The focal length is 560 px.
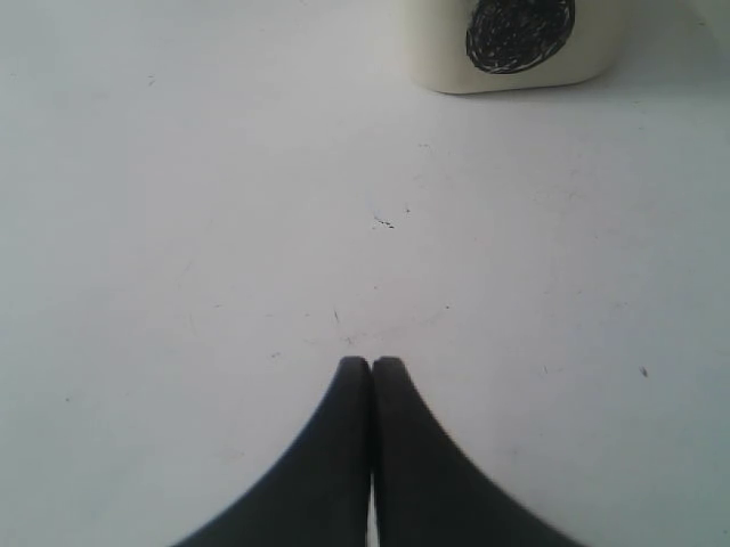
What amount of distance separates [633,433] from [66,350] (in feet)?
0.850

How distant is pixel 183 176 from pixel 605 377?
27.6 cm

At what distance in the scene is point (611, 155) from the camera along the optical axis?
0.354 m

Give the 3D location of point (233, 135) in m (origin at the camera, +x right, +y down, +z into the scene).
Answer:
(-0.092, -0.080, 0.400)

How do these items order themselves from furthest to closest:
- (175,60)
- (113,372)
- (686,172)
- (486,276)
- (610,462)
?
(175,60), (686,172), (486,276), (113,372), (610,462)

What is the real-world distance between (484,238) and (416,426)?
23.3 cm

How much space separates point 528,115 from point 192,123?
0.241 m

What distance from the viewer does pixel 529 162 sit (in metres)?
0.355

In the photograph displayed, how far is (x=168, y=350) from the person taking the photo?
0.894ft

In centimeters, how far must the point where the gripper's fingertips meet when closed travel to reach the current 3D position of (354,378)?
1.8

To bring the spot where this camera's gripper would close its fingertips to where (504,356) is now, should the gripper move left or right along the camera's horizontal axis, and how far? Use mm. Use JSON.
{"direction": "right", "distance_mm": 63}

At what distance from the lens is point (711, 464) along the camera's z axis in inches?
8.54

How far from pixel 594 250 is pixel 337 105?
21.3 centimetres

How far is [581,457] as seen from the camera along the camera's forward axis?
0.728 feet

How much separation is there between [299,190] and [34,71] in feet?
0.981

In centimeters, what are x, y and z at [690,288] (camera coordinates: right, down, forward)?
(16.0, 2.0, 27.7)

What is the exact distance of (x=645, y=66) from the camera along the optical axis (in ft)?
1.381

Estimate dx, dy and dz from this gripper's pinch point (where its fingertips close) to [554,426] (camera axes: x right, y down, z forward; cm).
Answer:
(7.7, 4.1, 11.2)

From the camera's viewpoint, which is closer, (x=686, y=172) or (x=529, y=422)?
(x=529, y=422)

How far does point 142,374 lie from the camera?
264 mm

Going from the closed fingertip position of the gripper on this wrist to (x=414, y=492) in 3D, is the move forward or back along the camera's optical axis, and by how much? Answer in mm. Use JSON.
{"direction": "back", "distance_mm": 50}

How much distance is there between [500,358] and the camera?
0.256 meters

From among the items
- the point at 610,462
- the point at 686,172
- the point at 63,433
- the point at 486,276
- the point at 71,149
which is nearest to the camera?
the point at 610,462

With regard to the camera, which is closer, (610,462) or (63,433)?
(610,462)

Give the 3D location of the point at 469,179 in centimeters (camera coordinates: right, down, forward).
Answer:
(6.6, -4.3, 34.8)

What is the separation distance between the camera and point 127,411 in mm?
251

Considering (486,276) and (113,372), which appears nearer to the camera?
(113,372)
